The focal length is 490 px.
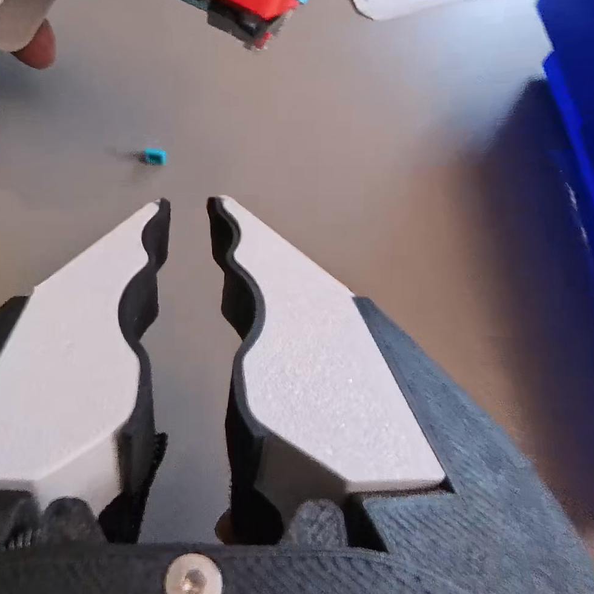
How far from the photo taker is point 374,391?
0.275 feet

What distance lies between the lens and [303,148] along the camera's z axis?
20.5 centimetres

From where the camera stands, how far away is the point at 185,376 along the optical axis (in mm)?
168

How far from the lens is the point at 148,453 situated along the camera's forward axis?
0.078 m

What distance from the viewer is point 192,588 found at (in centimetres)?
5.5

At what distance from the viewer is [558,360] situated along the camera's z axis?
20.2 centimetres

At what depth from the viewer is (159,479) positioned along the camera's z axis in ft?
0.515
